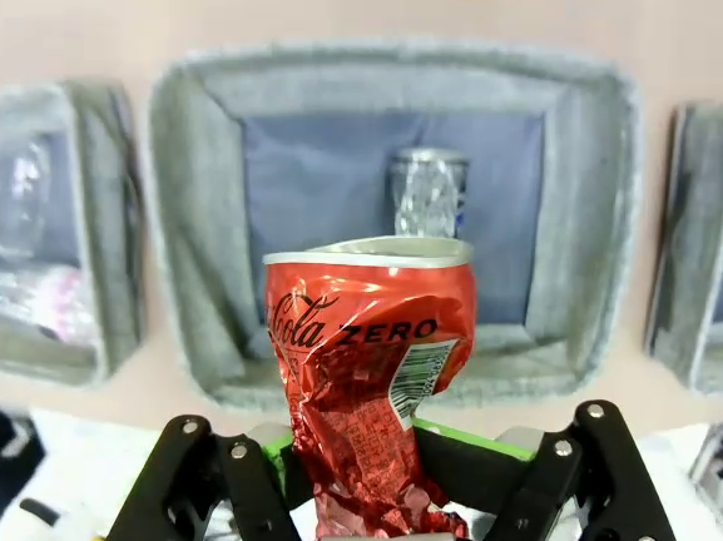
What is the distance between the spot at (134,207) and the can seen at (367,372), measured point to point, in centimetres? Looks like 28.7 centimetres.
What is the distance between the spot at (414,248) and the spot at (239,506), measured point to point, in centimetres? Looks like 7.1 centimetres.
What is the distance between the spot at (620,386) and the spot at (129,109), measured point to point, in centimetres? Looks like 47.8 centimetres.
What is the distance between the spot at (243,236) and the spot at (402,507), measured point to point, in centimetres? Looks like 25.7 centimetres.
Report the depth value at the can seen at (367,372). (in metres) 0.102 metres.
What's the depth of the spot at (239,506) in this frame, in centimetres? Estimated at 8.4 centimetres.
